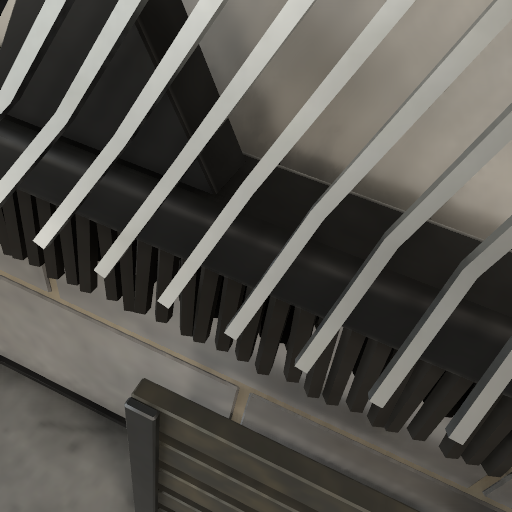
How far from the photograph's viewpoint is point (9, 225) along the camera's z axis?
231 mm

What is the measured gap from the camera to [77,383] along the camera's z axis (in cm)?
52.9

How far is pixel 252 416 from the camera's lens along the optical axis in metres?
0.414

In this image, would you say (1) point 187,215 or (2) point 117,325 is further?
(2) point 117,325

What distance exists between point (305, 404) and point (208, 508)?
0.406ft

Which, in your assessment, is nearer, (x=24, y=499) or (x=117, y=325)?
(x=117, y=325)

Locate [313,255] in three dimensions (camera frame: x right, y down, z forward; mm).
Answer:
(21, 0, 162)

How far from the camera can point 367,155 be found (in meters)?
0.097

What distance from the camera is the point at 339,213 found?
0.588 ft

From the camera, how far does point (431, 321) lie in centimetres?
10.8

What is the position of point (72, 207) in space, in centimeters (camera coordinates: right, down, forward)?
(-5.4, -1.4, 12.8)

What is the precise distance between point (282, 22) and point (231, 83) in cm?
1.8

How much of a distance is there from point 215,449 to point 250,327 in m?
0.133

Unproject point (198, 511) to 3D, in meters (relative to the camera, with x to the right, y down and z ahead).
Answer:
(-0.052, 0.230, 0.391)

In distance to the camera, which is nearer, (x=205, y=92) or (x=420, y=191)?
(x=205, y=92)

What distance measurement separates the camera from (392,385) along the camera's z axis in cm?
11.4

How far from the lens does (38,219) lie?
22.6 cm

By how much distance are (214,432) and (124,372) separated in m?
0.209

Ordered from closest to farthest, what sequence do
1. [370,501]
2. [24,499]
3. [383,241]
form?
[383,241]
[370,501]
[24,499]

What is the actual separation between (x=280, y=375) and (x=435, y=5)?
0.273 meters

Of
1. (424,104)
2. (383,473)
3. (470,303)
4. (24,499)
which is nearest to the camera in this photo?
(424,104)

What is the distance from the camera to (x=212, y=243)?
4.71 inches

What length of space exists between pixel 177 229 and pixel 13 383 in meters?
0.500
